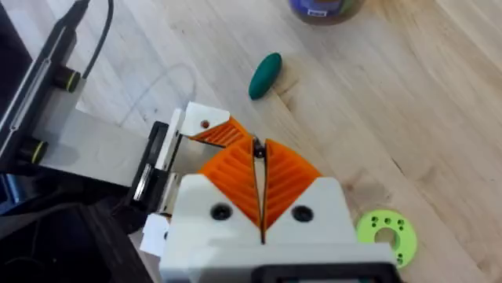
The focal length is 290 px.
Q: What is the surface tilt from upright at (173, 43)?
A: 90°
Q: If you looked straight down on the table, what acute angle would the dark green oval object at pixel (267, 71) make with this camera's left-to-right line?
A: 60°
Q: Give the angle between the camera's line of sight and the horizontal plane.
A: 79°
